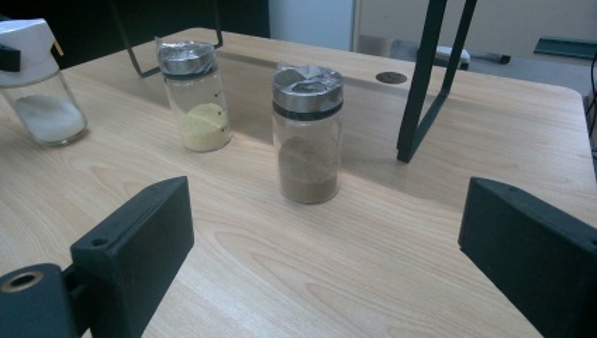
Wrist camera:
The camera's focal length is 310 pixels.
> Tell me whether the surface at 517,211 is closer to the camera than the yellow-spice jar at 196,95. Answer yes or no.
Yes.
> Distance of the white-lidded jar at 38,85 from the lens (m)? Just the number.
0.394
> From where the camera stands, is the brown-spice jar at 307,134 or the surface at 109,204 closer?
brown-spice jar at 307,134
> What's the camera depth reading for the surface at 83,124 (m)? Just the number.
0.461
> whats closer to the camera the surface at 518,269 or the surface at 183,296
surface at 518,269
